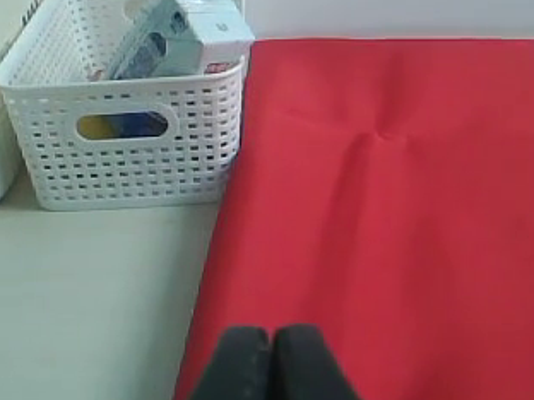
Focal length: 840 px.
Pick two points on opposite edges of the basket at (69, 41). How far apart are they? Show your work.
Real size ≈ 13.5 cm
Edge pixels: (5, 95), (242, 83)
Apparent size = sqrt((242 - 5)^2 + (95 - 83)^2) = 237 px
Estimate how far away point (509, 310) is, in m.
0.408
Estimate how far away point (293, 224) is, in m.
0.470
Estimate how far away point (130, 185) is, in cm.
51.3
